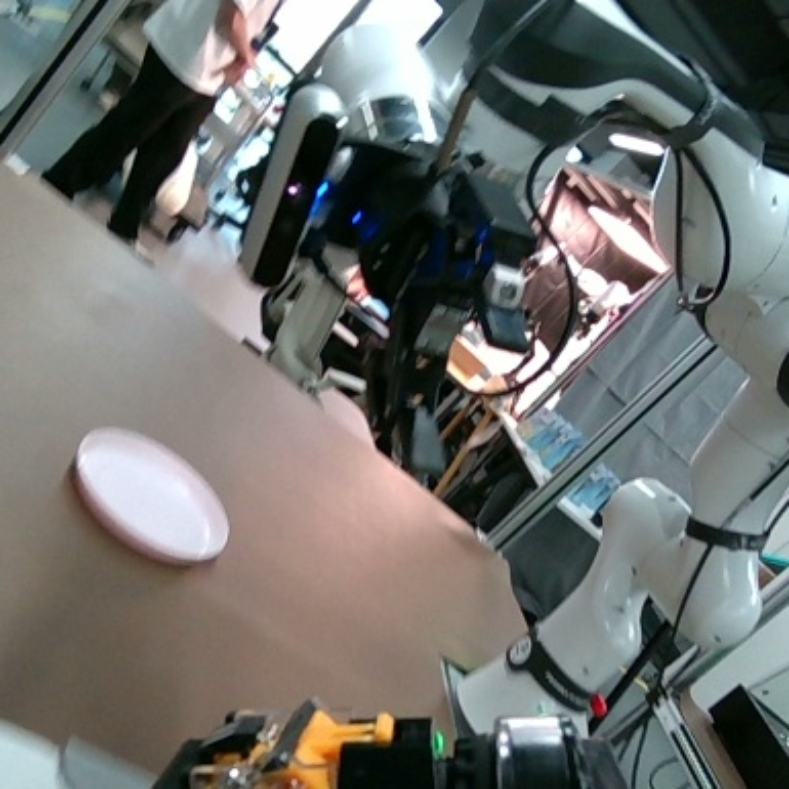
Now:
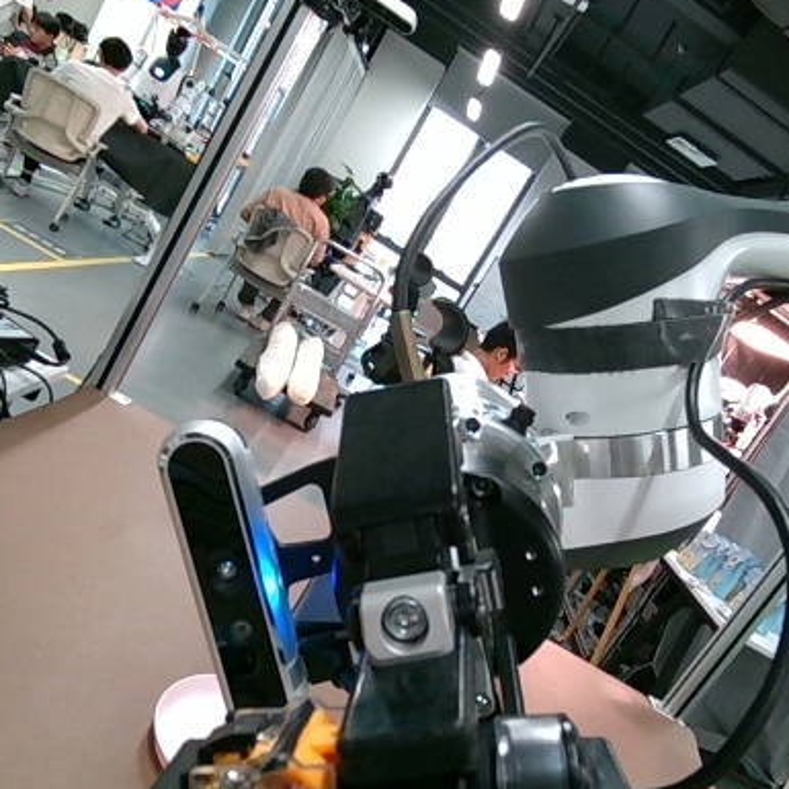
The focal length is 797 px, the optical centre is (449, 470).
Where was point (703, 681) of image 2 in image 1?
[523, 524]
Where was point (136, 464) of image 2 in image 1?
[37, 235]
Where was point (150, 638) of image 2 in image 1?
[64, 394]
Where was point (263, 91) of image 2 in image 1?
out of view
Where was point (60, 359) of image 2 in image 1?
out of view
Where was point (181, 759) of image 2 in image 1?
on the gripper
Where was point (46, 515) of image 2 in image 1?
out of view
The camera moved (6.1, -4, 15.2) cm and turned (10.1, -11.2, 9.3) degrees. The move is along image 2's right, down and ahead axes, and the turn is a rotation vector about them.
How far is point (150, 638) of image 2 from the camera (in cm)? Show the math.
In image 1: (64, 394)
Lens distortion: small
With the camera's turn undone = (64, 394) rotated by (-10.1, 11.2, -9.3) degrees = (244, 582)
Parallax in x = 244 - 150 = 94 px
Pixels from centre = 244 - 449 = -205 px
Depth = (focal length · move right - pixels from centre · move ahead) / parallax = (797 · 6.1 - (-205) · 15.2) / 94 = (4861.7 - (-3116)) / 94 = 7977.7 / 94 = 84.9 cm
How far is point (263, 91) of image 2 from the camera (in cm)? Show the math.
In image 1: out of view, so can't triangulate
Depth ≈ 123.8 cm
